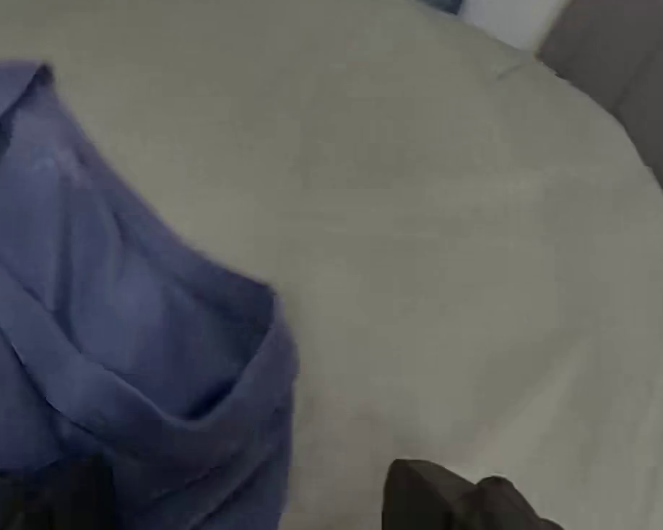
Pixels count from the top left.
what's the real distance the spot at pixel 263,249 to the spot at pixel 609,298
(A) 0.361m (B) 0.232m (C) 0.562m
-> (B)
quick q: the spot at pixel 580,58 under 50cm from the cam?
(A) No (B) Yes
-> (A)
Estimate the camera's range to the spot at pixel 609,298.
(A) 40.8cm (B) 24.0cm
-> (B)
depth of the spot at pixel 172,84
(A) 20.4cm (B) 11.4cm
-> (A)
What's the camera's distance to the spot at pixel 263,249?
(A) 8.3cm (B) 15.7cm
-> (B)
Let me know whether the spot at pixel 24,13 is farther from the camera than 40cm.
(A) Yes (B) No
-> (B)
